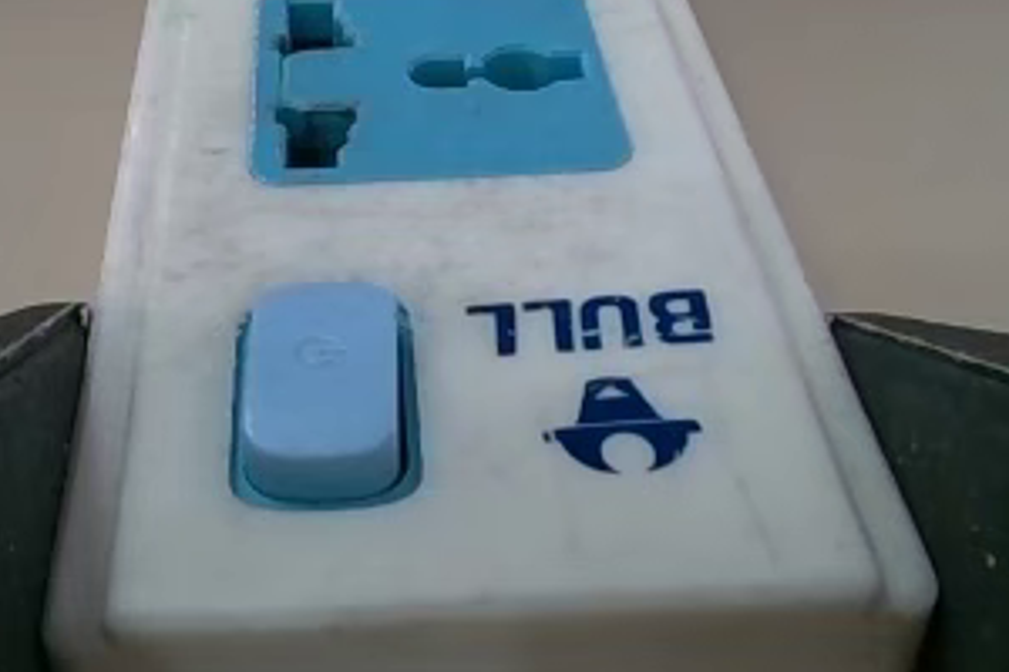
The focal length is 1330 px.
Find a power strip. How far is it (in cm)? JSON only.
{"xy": [482, 505], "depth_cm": 8.1}
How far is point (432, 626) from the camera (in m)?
0.08
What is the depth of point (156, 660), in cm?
7.6
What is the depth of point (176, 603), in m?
0.08
